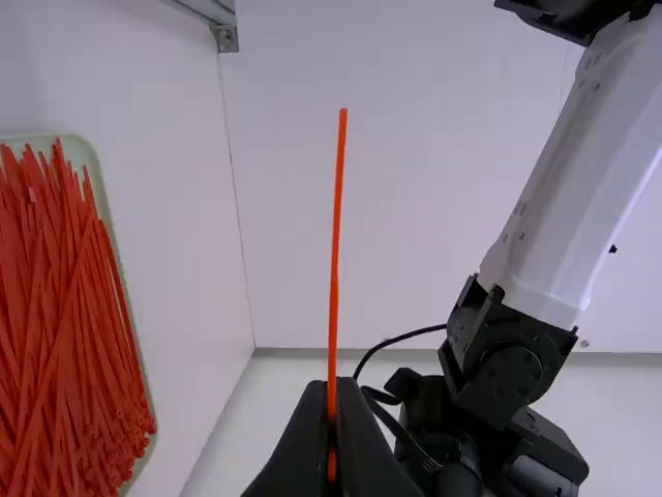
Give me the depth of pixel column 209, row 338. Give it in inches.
26.9 in
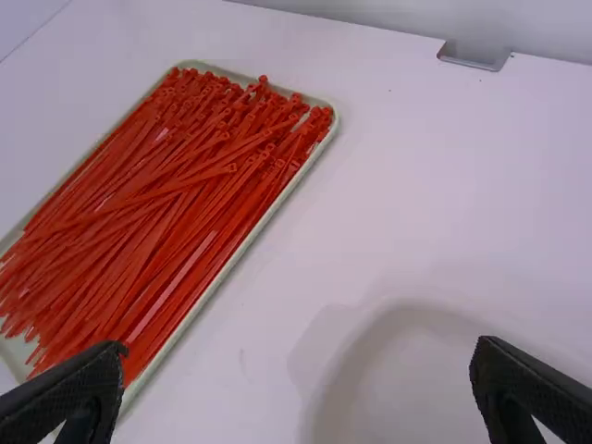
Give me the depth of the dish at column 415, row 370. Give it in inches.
9.6 in
